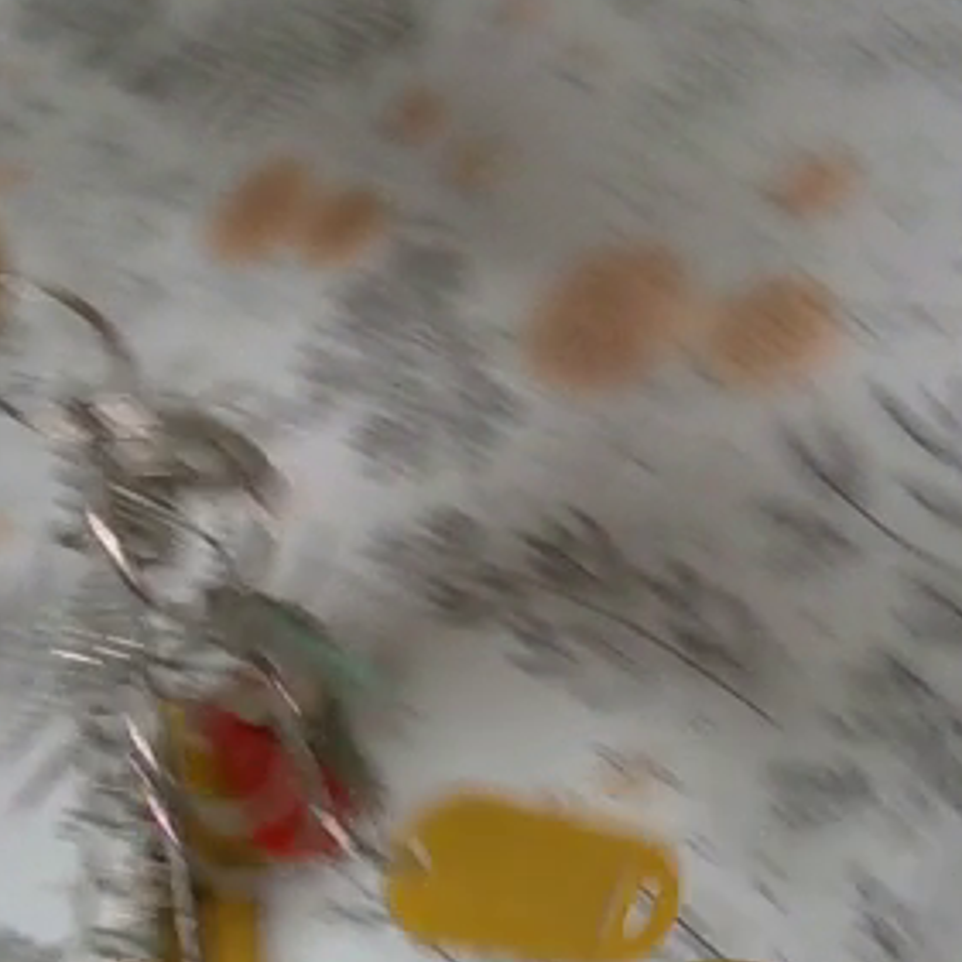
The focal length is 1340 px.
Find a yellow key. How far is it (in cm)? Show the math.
Pixel: (491, 878)
Opposite edges: (523, 957), (543, 814)
Size in the image = √((543 - 523)² + (957 - 814)²) = 144 px
Real size ≈ 2.6 cm
Distance = focal length · real size / size in the image = 1340 · 2.6 / 144 = 24.2 cm
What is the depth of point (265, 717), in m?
0.292
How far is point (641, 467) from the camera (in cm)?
28.2
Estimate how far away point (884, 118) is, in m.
0.288
